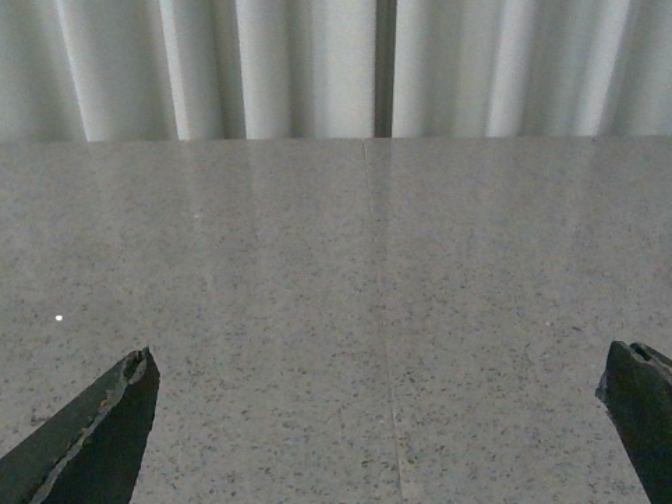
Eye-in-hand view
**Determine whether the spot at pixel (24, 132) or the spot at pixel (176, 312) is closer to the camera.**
The spot at pixel (176, 312) is closest.

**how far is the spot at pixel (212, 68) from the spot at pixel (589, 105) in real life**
Around 18 in, point to point.

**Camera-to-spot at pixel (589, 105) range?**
26 in.

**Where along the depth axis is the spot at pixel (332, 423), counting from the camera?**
I'd say 12 in.

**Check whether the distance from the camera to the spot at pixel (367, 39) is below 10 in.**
No.

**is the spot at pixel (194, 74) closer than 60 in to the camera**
Yes.

